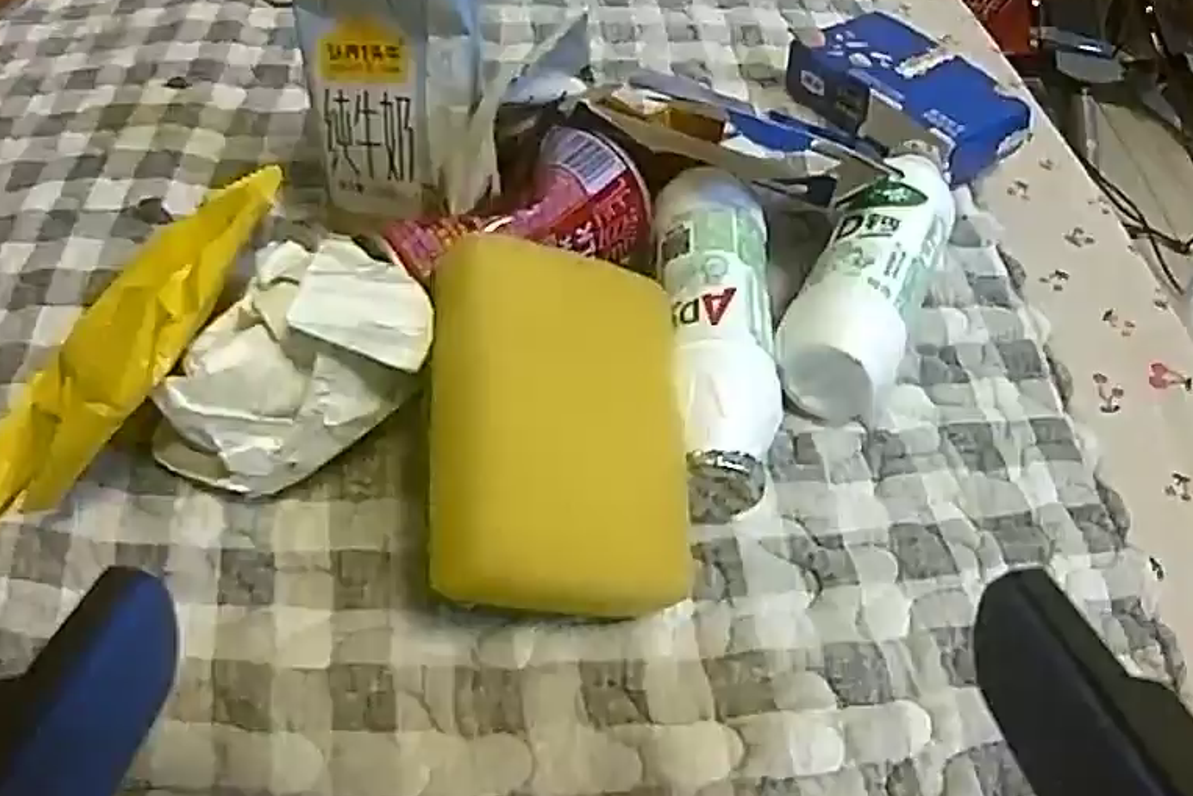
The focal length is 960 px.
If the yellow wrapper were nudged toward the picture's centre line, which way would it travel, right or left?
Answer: right
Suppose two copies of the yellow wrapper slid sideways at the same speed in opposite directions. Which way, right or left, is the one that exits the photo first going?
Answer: left
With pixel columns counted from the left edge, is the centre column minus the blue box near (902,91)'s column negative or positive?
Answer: negative
